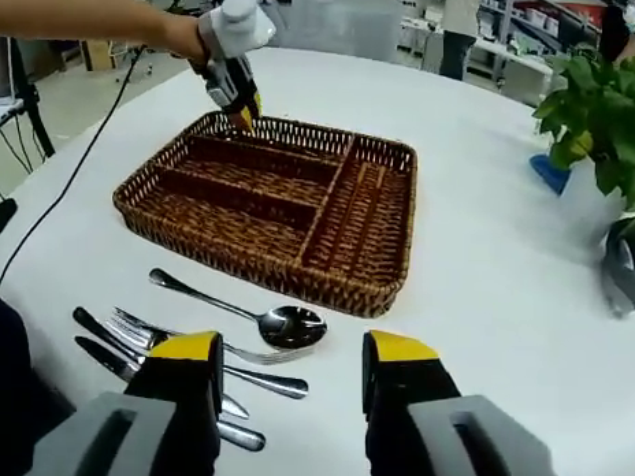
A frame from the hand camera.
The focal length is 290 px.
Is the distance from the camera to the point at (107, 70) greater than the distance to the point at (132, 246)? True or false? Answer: true
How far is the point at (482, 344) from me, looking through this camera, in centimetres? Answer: 25.8 cm
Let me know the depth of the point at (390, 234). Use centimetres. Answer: 34.3 cm
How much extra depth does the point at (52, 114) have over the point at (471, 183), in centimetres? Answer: 174.4 cm
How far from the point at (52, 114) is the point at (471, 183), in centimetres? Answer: 416.0 cm
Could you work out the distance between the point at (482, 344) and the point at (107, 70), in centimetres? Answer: 513.6 cm
